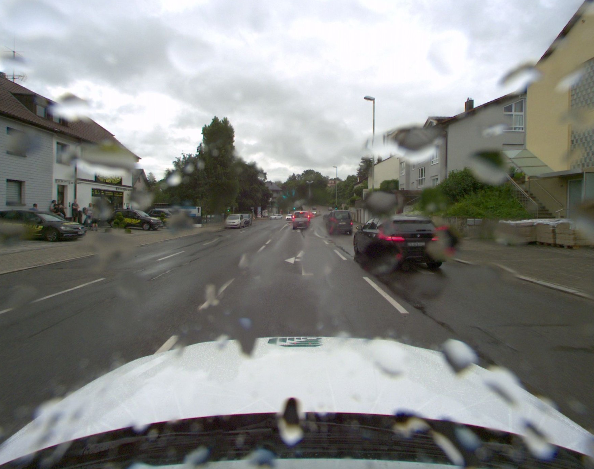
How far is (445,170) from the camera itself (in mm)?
30588

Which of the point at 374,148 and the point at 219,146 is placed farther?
the point at 219,146

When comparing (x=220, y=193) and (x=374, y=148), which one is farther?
(x=220, y=193)

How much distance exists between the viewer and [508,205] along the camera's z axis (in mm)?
18475

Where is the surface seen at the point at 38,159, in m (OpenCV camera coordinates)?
(-16.00, -4.56, 19.70)

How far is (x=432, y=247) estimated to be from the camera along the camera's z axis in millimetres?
8456

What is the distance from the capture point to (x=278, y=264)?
1016 cm

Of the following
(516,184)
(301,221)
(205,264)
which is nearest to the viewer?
(205,264)

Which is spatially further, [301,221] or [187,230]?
[301,221]

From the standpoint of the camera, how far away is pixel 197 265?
10.1 m

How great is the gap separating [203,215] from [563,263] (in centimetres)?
3173

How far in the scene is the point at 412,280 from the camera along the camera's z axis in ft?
26.6

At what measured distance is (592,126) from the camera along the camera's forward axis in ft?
51.4

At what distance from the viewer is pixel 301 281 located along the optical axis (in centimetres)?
755

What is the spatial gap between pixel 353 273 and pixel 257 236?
14876mm

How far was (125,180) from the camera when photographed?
98.7 feet

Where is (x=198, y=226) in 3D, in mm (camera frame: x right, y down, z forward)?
(-10665, -890, 35216)

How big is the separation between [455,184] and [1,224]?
24935 millimetres

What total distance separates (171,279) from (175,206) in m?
29.2

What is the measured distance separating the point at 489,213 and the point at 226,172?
36808 mm

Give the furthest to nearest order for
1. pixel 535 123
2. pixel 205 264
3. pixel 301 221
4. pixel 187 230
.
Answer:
pixel 301 221, pixel 187 230, pixel 535 123, pixel 205 264

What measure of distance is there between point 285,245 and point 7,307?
1151 centimetres

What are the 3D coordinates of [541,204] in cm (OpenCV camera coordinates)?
(1363, -171, 1861)
